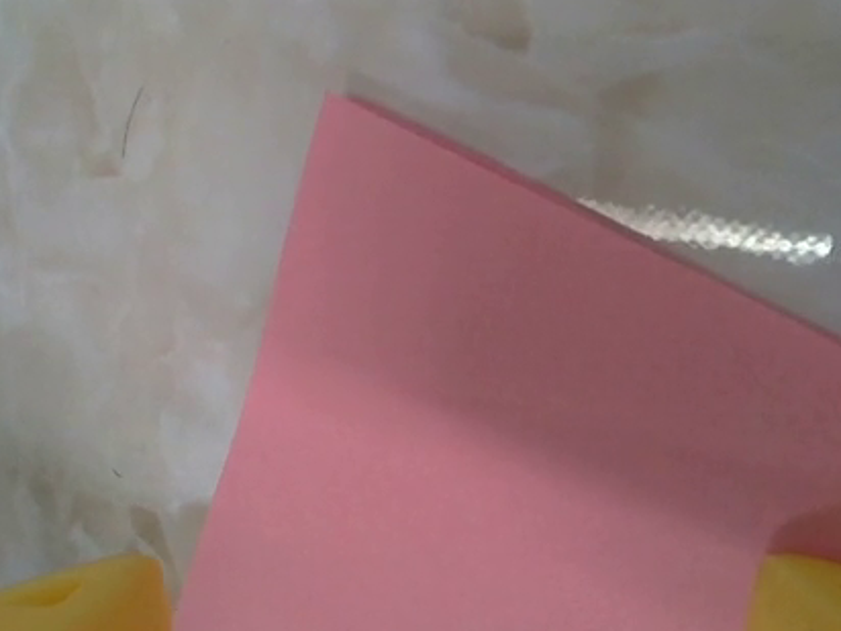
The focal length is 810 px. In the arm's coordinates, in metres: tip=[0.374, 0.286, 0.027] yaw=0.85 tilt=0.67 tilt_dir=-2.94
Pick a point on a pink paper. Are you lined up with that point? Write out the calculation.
Pink paper: at (527, 454)
Going straight down, the gripper lands at: (532, 543)
Gap right in the picture ≈ -0.001 m
Gap up in the picture ≈ 0.013 m
Picture right, in the arm's axes = (cos(yaw), sin(yaw)) = (cos(0.85), sin(0.85)) = (0.660, 0.751)
Picture up, in the arm's axes = (-sin(yaw), cos(yaw)) = (-0.751, 0.660)
Move = gap right × picture right + gap up × picture up = -0.001 × (0.660, 0.751) + 0.013 × (-0.751, 0.660) = (-0.010, 0.008) m
New position = tip + move = (0.374, 0.286) + (-0.010, 0.008) = (0.364, 0.294) m
Distance to move = √((-0.010)² + 0.008²) = 0.013 m
Lined up (within 0.02 m)? 0.013 < 0.02, so yes
